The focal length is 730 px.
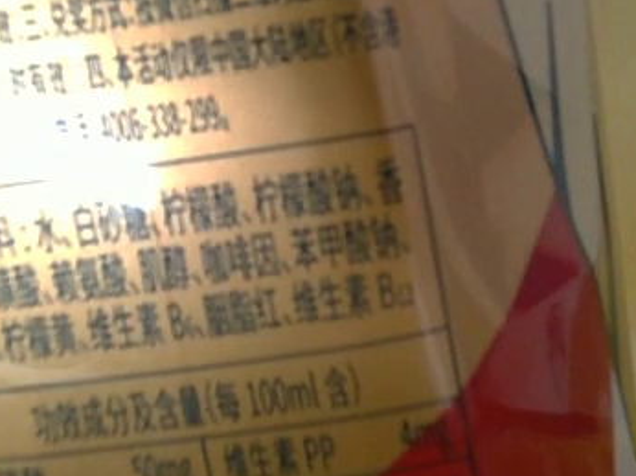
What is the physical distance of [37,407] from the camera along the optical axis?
5.3cm

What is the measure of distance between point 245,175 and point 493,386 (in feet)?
0.078

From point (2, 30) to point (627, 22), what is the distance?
6.73 inches

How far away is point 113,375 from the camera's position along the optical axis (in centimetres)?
5.3

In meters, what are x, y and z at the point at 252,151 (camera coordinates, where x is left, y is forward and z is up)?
(0.005, 0.051, 0.006)

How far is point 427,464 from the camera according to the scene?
5.5cm

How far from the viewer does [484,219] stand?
5.4 cm

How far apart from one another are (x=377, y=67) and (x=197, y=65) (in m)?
0.013

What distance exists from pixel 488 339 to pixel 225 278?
0.020m

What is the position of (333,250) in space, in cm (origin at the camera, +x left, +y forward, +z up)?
(-0.1, 5.2, -0.1)

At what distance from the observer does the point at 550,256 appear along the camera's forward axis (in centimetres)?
5.5

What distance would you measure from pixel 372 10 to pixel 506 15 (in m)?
0.010

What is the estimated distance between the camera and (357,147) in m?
0.051

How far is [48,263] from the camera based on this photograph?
0.171ft

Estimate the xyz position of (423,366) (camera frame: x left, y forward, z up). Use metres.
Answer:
(-0.008, 0.054, -0.009)

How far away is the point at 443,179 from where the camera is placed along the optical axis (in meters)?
0.053

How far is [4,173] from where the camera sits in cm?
5.1
